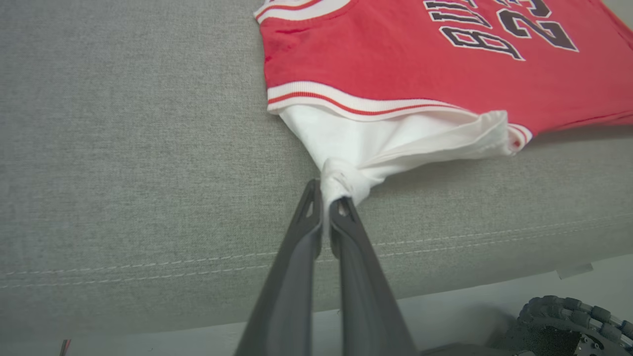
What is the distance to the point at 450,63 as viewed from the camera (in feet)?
0.596

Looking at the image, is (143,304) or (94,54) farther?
(94,54)

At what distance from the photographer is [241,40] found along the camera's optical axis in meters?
0.168

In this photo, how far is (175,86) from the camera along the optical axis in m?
0.149

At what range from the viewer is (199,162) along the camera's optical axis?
0.138 metres

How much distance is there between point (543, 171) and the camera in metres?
0.170

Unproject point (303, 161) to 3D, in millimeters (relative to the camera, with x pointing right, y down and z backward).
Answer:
(-7, -5, -147)

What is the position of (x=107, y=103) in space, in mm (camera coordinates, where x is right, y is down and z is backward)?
(-124, -39, -140)

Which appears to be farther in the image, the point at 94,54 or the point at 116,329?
the point at 94,54

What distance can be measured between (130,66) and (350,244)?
0.174 meters

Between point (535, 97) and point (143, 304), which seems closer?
point (143, 304)

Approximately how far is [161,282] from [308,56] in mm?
159

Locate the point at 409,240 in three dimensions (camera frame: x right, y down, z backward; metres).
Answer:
(0.058, 0.044, -0.148)

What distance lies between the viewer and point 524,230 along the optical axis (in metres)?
0.165

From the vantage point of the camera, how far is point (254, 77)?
159 millimetres

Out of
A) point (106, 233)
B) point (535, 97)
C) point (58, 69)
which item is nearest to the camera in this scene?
point (106, 233)

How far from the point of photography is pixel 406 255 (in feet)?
0.484

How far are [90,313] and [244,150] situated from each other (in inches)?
4.61

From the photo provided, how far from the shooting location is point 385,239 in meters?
0.145

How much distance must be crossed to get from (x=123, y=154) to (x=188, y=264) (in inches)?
2.84

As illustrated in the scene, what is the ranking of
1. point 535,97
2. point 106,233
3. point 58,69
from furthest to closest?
point 535,97 → point 58,69 → point 106,233

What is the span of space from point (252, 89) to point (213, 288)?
121mm
